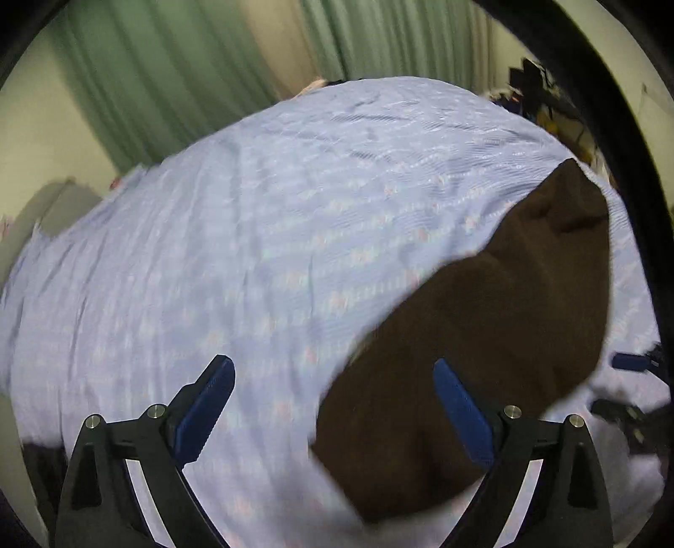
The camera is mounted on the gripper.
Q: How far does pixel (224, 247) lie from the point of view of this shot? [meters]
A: Around 0.412 m.
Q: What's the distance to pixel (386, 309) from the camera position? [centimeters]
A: Around 29.5 cm.
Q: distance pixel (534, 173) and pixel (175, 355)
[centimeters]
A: Around 74.2 cm.
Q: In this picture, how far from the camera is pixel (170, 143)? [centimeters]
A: Around 146.7 cm.
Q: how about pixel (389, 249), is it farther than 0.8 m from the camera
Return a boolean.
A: False
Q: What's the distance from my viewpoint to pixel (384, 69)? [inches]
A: Around 54.4 in.
